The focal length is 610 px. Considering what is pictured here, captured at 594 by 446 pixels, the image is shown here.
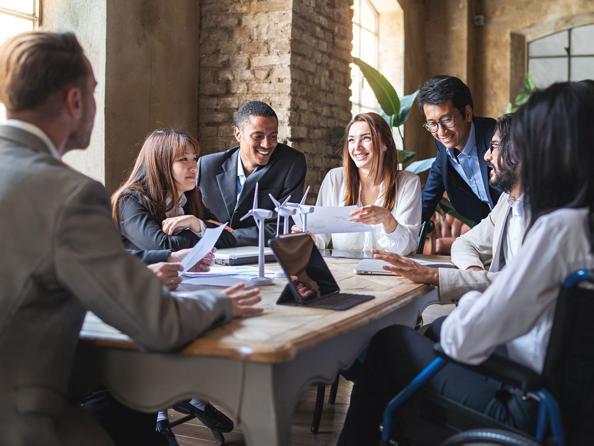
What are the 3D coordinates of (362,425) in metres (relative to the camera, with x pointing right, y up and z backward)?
(0.19, -0.59, -1.79)

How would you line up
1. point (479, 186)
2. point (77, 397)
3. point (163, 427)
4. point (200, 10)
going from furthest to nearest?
point (200, 10) > point (479, 186) > point (163, 427) > point (77, 397)

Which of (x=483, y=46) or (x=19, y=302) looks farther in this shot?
(x=483, y=46)

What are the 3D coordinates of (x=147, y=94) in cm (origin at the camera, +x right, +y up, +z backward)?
(-107, 92, -440)

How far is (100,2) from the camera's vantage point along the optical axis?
13.0ft

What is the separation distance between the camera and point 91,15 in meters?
3.98

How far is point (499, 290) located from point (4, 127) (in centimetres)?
115

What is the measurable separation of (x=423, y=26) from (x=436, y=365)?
7.82 meters

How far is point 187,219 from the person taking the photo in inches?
110

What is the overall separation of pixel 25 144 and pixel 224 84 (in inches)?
151

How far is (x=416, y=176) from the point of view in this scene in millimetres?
3467

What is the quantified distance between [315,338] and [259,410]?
21 cm

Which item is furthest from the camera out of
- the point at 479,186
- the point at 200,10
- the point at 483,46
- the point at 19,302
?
the point at 483,46

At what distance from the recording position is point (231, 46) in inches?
197

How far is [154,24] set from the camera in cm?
447

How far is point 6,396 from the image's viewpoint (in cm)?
125

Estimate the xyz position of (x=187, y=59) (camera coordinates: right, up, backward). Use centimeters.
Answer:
(-88, 132, -493)

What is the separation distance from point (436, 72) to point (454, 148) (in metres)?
5.39

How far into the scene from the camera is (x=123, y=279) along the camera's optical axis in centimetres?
125

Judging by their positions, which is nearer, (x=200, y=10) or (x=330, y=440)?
(x=330, y=440)

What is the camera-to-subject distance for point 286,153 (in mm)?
4215

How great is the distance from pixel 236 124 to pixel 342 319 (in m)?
2.90
